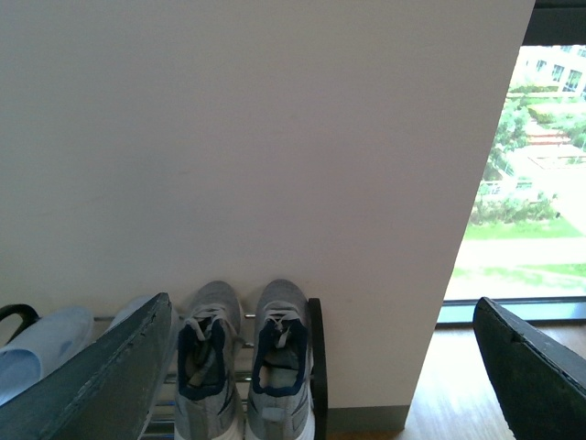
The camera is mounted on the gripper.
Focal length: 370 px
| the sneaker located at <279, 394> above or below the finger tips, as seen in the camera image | Below |
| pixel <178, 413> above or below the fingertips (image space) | Below |
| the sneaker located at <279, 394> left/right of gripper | Left |
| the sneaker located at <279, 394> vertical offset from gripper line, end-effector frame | 33cm down |
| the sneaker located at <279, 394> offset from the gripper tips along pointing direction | 20cm |
